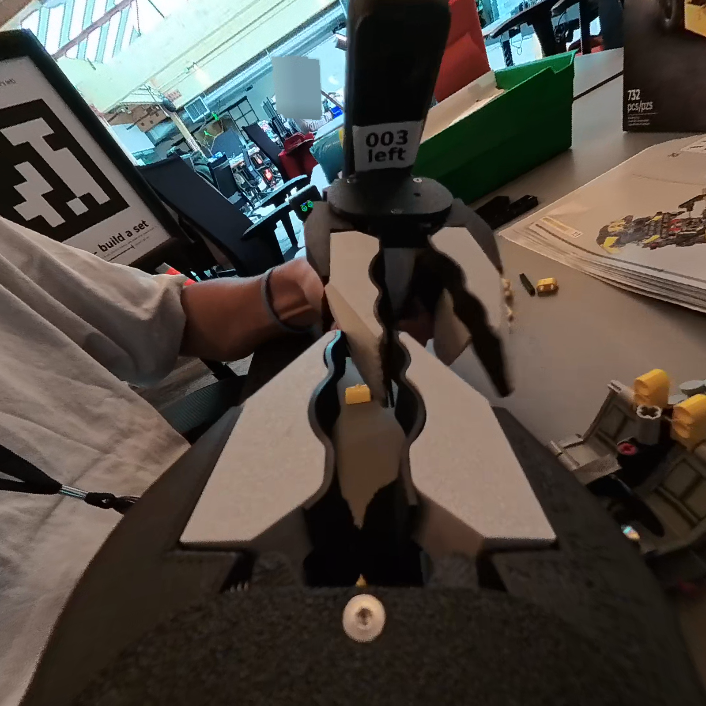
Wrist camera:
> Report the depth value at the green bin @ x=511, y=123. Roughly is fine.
Its depth is about 0.46 meters.
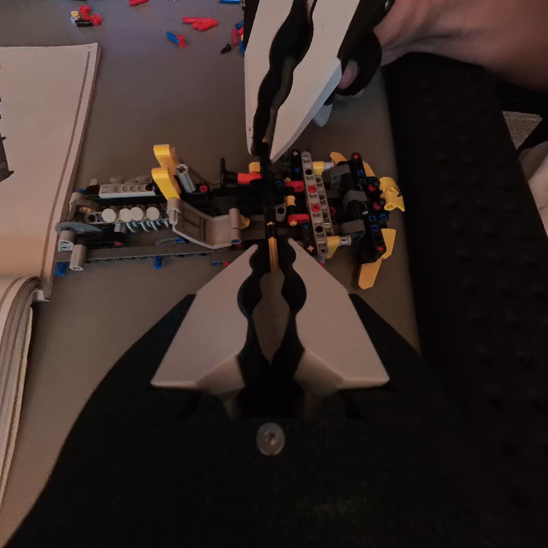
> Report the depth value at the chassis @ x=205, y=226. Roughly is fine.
Its depth is about 0.16 meters.
